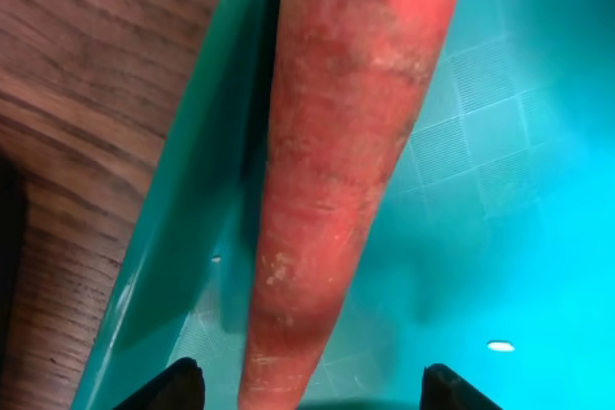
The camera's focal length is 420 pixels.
* **jaws-to-carrot translation:** Right 0.008 m, then up 0.070 m, then back 0.002 m.
